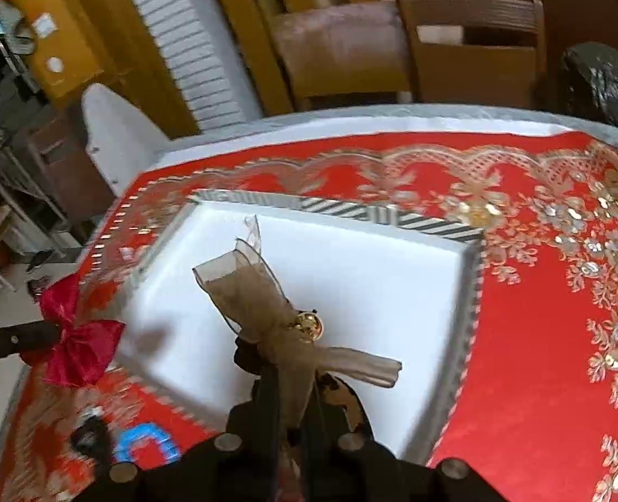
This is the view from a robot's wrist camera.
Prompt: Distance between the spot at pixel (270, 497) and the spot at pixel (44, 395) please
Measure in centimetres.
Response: About 41.0 centimetres, straight-line.

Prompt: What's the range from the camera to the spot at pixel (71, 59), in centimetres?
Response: The depth is 80.7 centimetres.

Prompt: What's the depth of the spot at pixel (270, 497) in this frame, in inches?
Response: Somewhere near 2.4 inches.

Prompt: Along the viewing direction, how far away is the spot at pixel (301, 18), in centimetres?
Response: 76.1 centimetres, roughly.

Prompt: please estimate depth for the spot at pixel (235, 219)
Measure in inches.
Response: The spot at pixel (235, 219) sits about 15.5 inches away.

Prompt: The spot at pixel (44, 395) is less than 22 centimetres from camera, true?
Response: no

